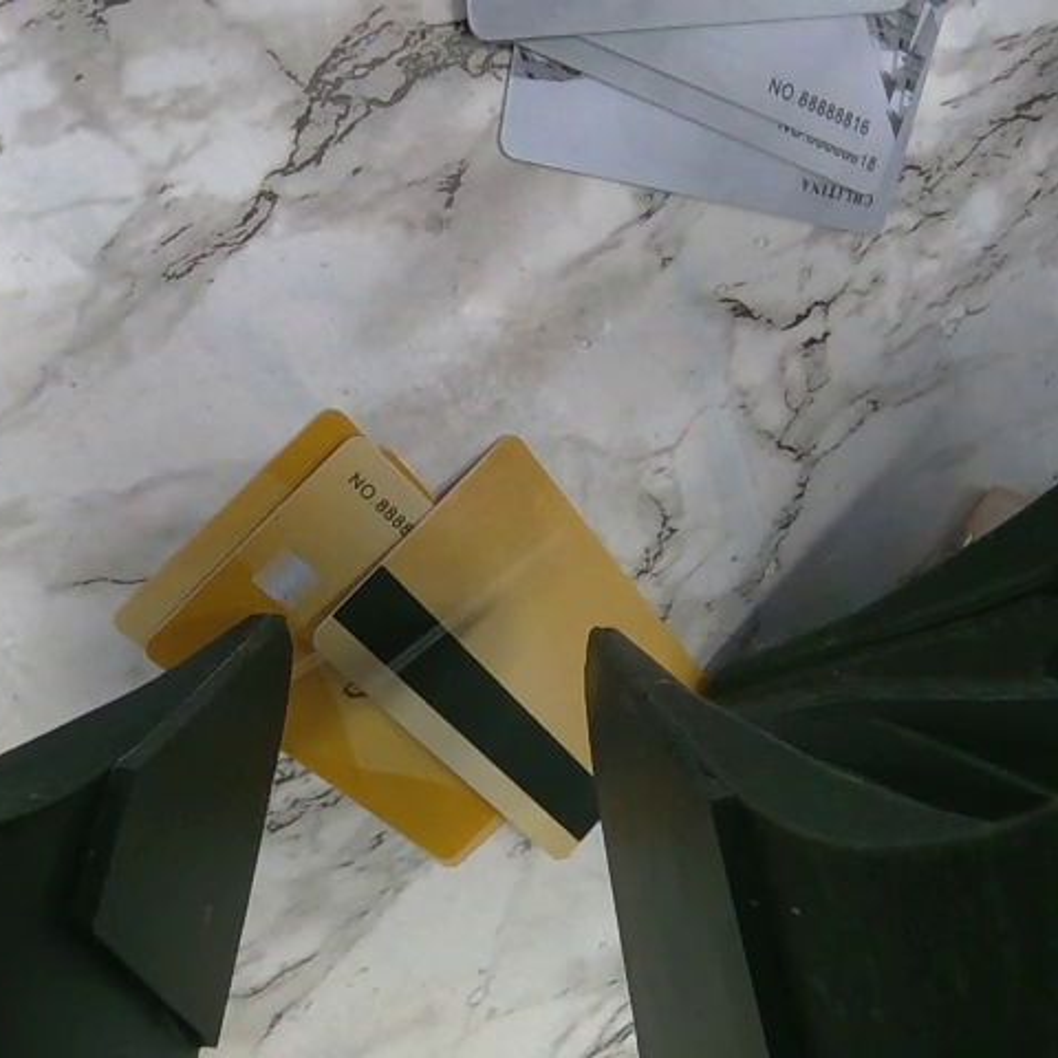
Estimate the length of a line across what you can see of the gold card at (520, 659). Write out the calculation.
Physical size ~ 5.4 cm
Endpoints: (432, 751), (615, 562)
Apparent size = sqrt((615 - 432)**2 + (751 - 562)**2) = 263 px
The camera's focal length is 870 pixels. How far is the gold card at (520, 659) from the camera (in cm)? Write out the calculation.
Depth = focal length * physical size / apparent size = 870 * 5.4 / 263 = 17.9 cm
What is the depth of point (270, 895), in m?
0.180
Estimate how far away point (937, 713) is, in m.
0.161
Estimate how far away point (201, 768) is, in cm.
10.4
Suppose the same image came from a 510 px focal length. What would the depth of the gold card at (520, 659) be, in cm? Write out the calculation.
Depth = focal length * physical size / apparent size = 510 * 5.4 / 263 = 10.5 cm
